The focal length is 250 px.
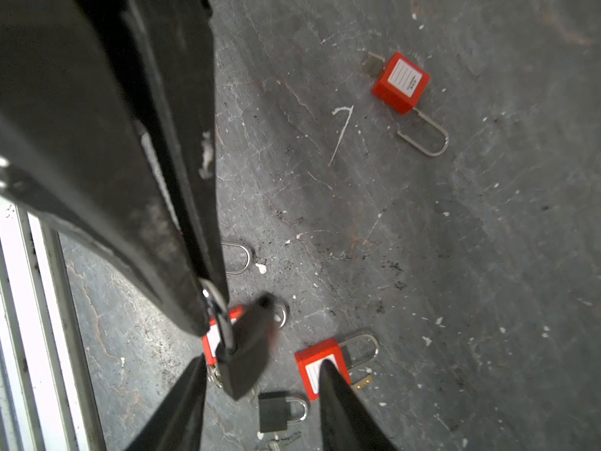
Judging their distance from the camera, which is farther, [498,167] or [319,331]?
[498,167]

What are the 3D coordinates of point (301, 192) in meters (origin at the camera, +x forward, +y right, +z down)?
(0.279, -0.002, -0.034)

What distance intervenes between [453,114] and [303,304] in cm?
26.7

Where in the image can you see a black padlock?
(249, 351)

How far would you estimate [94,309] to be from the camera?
0.227 meters

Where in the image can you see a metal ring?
(211, 301)

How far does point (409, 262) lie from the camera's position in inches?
11.94

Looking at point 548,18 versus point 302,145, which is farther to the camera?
point 548,18

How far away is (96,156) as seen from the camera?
4.1 cm

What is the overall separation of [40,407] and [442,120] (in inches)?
20.14

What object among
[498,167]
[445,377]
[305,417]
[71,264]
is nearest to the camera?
[71,264]

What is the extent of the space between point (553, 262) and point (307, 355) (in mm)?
306

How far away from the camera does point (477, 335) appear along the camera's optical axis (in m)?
0.318

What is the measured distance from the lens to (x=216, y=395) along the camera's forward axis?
0.819 feet

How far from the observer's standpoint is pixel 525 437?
0.326m

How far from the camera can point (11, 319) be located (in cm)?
20.9

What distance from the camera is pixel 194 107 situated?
0.056 m

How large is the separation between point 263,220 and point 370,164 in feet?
0.439

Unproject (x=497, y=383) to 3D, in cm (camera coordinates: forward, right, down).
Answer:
(32.1, 21.7, 16.6)
